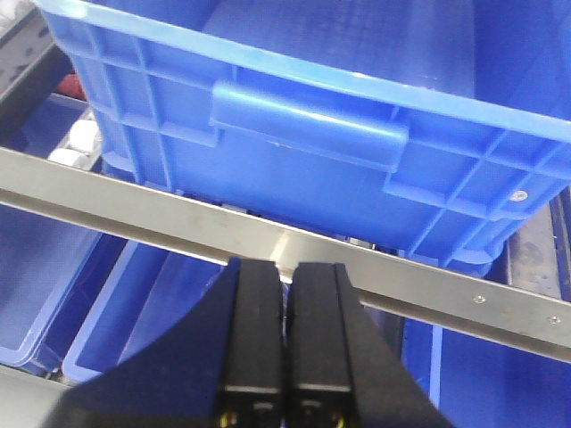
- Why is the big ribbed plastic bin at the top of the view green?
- It isn't green; that bin is bright blue.
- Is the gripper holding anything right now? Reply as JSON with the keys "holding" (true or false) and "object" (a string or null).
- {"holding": false, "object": null}
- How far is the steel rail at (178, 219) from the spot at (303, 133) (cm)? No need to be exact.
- 17 centimeters
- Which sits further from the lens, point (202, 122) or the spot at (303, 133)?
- Point (202, 122)
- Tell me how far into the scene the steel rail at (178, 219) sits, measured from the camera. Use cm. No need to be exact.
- 38 centimeters
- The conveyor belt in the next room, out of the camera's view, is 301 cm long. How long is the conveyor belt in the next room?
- 301 cm long
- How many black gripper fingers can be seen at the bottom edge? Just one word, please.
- Two
